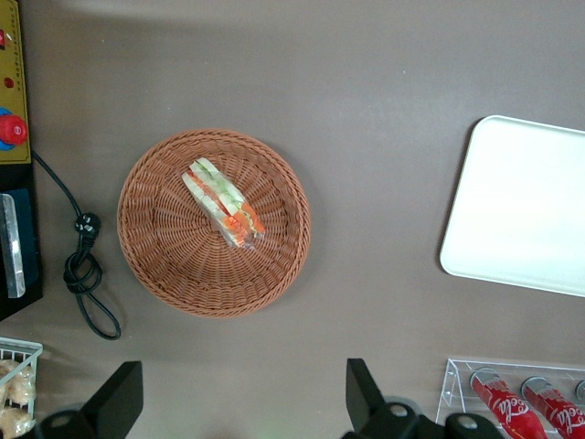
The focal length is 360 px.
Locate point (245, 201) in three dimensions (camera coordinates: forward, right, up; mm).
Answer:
(547, -76, 35)

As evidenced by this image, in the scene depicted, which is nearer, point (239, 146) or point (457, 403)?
point (239, 146)

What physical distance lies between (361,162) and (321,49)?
0.184m

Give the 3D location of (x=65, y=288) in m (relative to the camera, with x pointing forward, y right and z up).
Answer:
(0.602, -0.393, -0.110)

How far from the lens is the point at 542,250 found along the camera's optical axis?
59.6 cm

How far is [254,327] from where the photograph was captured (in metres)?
0.617

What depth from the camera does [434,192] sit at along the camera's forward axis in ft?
1.907

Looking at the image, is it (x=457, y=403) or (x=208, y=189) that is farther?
(x=457, y=403)

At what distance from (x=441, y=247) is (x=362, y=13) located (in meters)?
0.392

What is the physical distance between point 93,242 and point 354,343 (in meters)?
0.464

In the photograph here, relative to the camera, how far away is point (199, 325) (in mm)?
616

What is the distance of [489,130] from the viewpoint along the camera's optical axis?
1.850ft

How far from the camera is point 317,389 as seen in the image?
63.4 centimetres

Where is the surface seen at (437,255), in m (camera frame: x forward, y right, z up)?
(0.598, 0.240, -0.053)

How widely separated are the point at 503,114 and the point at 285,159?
355 millimetres

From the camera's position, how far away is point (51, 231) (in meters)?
0.586

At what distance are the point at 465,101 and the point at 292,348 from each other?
1.640ft

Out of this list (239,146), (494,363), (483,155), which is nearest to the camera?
(239,146)

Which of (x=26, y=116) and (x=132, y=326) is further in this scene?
(x=132, y=326)

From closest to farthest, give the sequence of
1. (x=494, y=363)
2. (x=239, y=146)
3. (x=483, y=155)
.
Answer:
1. (x=239, y=146)
2. (x=483, y=155)
3. (x=494, y=363)

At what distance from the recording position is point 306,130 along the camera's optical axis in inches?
22.30

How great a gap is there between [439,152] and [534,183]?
16.7 centimetres

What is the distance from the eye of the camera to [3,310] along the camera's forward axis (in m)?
0.505
